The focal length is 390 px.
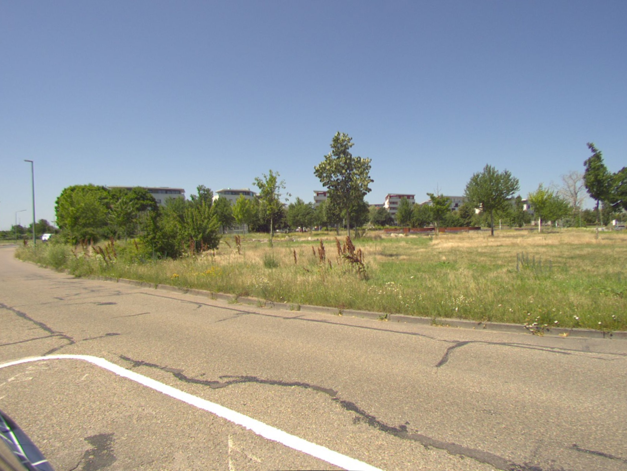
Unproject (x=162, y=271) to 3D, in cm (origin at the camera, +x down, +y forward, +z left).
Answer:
(130, 1457, 561)

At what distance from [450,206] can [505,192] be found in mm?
7522

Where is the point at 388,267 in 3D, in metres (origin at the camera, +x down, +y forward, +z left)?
(1.09, 13.97, -2.69)

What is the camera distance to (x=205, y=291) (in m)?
10.4

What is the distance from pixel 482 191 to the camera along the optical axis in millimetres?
39129

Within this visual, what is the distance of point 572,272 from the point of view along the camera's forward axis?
398 inches

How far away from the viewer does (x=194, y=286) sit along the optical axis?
11016mm

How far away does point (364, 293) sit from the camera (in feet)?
27.1

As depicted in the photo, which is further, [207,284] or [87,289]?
[87,289]

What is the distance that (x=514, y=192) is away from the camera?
3876 centimetres

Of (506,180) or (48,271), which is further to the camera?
(506,180)

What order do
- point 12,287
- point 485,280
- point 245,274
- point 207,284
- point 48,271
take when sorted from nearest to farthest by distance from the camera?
point 485,280 < point 207,284 < point 245,274 < point 12,287 < point 48,271

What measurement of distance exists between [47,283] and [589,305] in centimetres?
1676

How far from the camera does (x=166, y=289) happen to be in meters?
11.6

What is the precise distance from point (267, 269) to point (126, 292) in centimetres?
424

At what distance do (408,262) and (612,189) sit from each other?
1975 cm

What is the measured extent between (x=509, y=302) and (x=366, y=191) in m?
11.7

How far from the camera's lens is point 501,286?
882 centimetres

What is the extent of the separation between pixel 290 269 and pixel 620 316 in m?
8.18

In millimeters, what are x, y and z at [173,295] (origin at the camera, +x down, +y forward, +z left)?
(1622, 10863, 3868)

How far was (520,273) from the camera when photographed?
10.5 m

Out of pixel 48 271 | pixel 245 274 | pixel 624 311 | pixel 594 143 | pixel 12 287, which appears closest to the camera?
pixel 624 311

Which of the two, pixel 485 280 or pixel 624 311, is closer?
pixel 624 311
